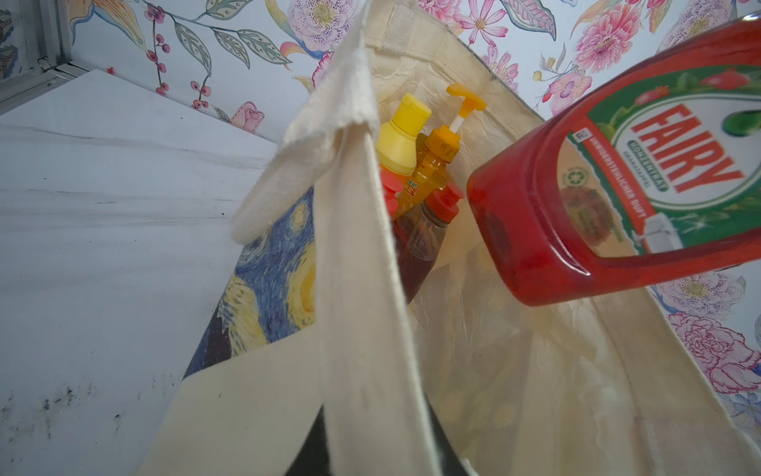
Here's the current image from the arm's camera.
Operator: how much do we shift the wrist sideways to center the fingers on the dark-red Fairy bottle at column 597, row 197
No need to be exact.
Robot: Right by 10 centimetres.
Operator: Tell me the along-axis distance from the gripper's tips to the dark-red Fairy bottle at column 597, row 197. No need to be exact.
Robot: 5 centimetres.
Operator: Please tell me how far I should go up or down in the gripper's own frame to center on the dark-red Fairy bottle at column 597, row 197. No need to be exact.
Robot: Up by 5 centimetres.
